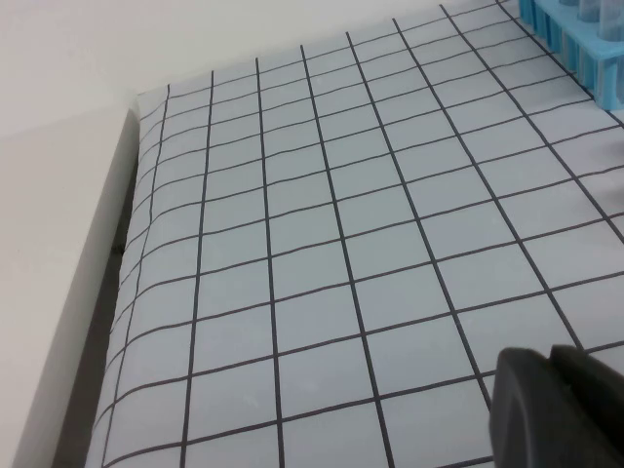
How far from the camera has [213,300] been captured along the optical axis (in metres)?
0.353

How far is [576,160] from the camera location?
1.205ft

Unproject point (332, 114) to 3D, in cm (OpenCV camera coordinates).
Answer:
(1.6, -10.4, 48.6)

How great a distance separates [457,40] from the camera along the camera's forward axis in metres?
0.530

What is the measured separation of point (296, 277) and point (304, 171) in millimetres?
112

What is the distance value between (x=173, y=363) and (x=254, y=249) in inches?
3.61

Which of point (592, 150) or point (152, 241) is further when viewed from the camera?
point (152, 241)

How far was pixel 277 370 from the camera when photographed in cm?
30.2

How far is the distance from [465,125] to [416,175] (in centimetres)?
6.4

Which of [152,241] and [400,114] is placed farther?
[400,114]

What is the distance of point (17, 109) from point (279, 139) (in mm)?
327

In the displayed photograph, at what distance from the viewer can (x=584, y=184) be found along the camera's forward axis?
0.350m

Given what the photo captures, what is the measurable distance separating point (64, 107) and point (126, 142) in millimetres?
105

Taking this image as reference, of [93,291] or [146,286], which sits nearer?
[146,286]

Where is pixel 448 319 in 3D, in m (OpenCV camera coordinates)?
(0.068, 0.040, 0.300)

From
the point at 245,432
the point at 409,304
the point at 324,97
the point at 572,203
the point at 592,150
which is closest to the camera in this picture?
the point at 245,432

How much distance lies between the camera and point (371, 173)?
411mm

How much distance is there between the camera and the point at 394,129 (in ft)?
1.465

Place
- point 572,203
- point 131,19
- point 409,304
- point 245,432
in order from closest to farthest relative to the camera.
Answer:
point 245,432
point 409,304
point 572,203
point 131,19

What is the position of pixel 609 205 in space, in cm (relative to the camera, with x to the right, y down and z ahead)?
(16.4, -2.0, 33.1)

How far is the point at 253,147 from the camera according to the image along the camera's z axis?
0.480 meters

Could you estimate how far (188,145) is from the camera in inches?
20.05

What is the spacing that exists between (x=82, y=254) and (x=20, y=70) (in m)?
0.273
